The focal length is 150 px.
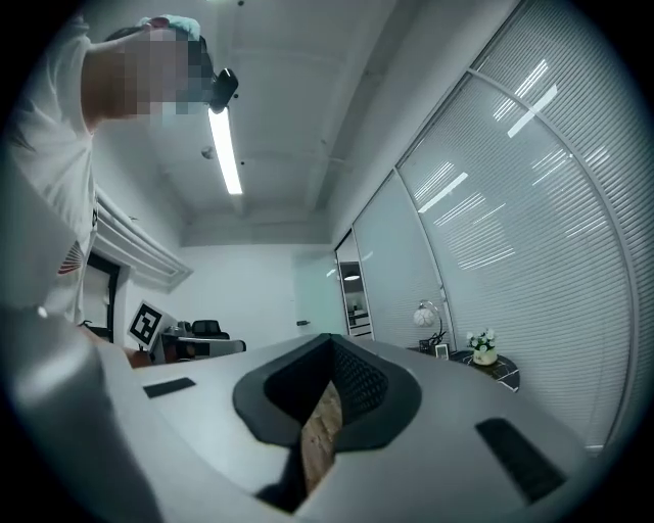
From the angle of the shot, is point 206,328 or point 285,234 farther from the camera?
point 285,234

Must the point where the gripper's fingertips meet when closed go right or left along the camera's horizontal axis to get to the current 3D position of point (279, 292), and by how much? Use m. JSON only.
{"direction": "left", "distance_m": 0.882}

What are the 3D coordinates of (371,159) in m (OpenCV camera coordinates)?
(0.523, -1.252, 1.692)

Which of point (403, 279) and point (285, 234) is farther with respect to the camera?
point (285, 234)

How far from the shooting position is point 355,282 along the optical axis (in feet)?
9.952

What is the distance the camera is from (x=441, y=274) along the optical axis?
38.38 inches

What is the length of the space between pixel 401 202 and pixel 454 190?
21.47 inches

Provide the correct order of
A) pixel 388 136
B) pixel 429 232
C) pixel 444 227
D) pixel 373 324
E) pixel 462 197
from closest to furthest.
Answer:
pixel 462 197, pixel 444 227, pixel 429 232, pixel 388 136, pixel 373 324

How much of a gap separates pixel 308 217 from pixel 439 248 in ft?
9.252

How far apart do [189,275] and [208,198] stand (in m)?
1.527

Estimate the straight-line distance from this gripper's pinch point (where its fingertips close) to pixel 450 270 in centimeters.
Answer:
116.4

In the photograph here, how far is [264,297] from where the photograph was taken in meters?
2.551

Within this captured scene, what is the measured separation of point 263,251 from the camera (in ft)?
9.271

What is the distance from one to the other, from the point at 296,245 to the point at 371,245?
1653 mm

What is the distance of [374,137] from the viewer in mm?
1560

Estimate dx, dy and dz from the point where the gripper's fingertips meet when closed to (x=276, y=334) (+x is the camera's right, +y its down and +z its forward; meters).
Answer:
(-0.890, 1.206, 2.287)

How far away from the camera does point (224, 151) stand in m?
1.281

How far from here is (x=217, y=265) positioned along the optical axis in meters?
2.514

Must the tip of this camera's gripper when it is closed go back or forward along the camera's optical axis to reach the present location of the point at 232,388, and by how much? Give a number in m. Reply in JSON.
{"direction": "back", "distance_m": 0.069}

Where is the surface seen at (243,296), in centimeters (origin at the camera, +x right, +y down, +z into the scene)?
(-150.0, 64.0, 246.7)

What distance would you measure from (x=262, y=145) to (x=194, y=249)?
91.16 inches

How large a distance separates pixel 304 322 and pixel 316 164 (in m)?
2.674

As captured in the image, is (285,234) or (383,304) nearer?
(383,304)

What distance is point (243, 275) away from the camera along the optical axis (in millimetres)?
2587

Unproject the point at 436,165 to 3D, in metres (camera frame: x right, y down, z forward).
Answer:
(0.805, -0.708, 0.914)

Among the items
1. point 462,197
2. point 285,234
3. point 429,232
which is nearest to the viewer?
point 462,197

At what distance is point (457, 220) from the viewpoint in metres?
0.833
